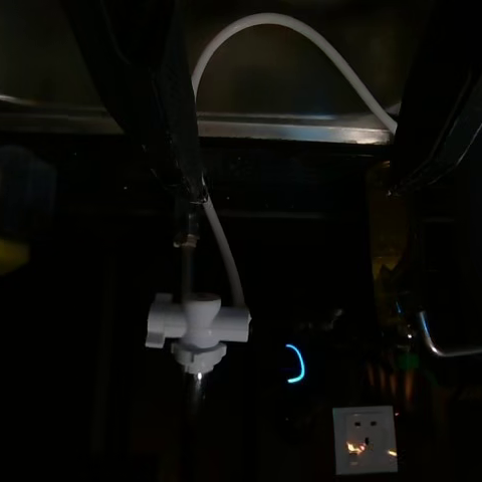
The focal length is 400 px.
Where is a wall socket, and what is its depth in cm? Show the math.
Position in the image: (365, 429)
Opposite edges: (334, 441), (394, 438)
Size in pixels = √((394 - 334)² + (441 - 438)²) = 60 px
Real size ≈ 8.1 cm
Distance from the camera = focal length × real size / size in pixels = 400 × 8.1 / 60 = 54.0 cm
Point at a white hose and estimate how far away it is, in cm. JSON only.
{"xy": [262, 19], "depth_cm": 45.4}
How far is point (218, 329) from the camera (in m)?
0.322
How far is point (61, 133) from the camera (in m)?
0.475
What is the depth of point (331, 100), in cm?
47.6
